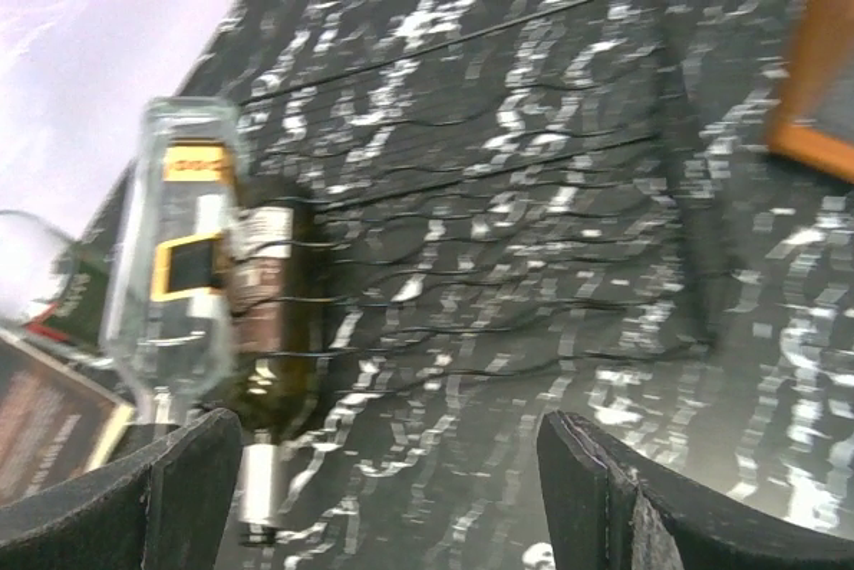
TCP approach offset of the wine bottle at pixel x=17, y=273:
0.27 metres
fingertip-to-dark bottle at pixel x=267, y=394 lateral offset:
left: 0.10 metres
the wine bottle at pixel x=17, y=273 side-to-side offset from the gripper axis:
left: 0.30 metres
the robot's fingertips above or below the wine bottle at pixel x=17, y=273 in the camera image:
below
